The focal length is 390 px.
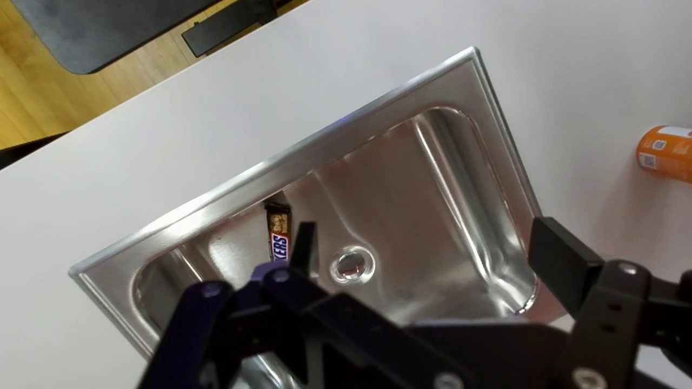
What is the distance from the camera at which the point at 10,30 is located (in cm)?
112.8

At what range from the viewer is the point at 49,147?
37.5 cm

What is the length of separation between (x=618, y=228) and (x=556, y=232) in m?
0.448

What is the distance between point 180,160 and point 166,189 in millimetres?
35

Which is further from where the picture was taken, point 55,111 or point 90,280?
point 55,111

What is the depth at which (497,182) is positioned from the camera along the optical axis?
0.459 metres

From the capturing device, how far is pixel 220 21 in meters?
1.113

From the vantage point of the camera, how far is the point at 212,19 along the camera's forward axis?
1.106 meters

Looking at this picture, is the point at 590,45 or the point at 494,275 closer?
the point at 590,45

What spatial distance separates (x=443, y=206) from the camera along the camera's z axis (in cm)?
56.6

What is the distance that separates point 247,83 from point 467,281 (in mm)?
427

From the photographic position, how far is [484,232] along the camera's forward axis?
0.559 metres

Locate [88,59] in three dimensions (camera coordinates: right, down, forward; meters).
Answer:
(-0.251, -0.126, 0.380)

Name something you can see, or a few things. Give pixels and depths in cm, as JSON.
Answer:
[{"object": "brown packet", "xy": [279, 223], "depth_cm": 52.0}, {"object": "sink", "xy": [389, 178], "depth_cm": 54.7}]

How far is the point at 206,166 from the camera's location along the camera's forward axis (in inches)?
15.85

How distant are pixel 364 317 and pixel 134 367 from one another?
0.478 meters

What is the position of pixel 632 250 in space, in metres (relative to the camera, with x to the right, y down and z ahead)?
(0.366, 0.078, 0.512)

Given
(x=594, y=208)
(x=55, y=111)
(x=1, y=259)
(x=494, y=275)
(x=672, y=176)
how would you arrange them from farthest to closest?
1. (x=55, y=111)
2. (x=494, y=275)
3. (x=594, y=208)
4. (x=672, y=176)
5. (x=1, y=259)
